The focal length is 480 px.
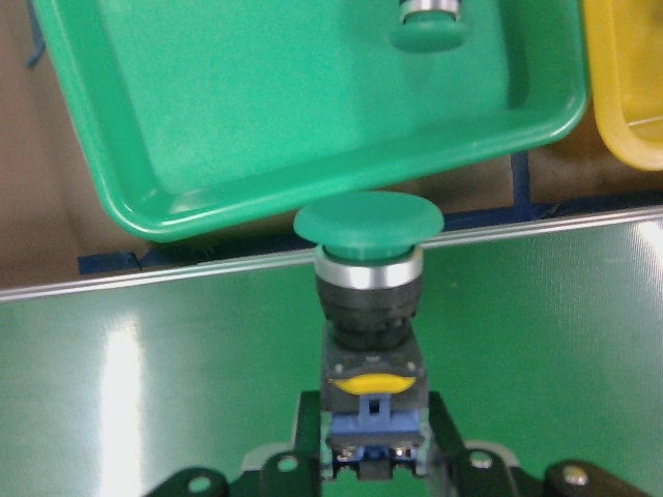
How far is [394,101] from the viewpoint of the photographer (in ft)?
0.843

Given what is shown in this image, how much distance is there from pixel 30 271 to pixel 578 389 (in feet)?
0.927

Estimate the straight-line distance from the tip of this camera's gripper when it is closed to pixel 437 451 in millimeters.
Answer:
47

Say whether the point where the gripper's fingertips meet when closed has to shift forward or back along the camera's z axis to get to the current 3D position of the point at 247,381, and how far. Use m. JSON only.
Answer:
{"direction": "forward", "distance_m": 0.047}

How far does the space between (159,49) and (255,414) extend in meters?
0.182

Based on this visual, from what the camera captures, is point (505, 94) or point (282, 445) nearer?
point (282, 445)

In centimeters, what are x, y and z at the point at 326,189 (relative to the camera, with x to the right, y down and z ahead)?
(-0.3, -2.9, 24.0)

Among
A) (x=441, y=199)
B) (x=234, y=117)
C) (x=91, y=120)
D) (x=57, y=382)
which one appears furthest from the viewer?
(x=441, y=199)

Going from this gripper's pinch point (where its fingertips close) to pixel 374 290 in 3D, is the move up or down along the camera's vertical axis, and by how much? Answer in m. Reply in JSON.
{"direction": "up", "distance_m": 0.047}

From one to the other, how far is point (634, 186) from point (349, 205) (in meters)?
0.223

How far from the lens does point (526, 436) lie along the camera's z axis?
0.739ft

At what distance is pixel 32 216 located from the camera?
250 mm

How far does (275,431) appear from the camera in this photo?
0.212 metres

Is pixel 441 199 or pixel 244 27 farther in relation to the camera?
pixel 441 199

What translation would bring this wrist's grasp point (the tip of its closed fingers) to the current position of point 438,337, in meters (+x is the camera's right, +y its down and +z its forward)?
(0.035, -0.019, 0.053)

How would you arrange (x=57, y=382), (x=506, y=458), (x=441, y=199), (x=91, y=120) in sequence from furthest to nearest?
(x=441, y=199)
(x=91, y=120)
(x=57, y=382)
(x=506, y=458)

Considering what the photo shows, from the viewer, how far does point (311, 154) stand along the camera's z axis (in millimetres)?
257

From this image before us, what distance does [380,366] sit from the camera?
12.4 cm

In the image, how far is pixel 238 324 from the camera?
20.3cm

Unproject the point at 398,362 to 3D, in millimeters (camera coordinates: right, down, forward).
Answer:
(17, 30, 126)

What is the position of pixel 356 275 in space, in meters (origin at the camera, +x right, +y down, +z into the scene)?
(0.006, 0.007, 0.122)

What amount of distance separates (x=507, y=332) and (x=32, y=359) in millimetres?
202

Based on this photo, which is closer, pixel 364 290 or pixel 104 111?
pixel 364 290

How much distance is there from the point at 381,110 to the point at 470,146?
5.1 cm

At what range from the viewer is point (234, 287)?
200 millimetres

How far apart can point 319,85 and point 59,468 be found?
21.5 centimetres

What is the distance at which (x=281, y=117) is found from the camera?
0.252m
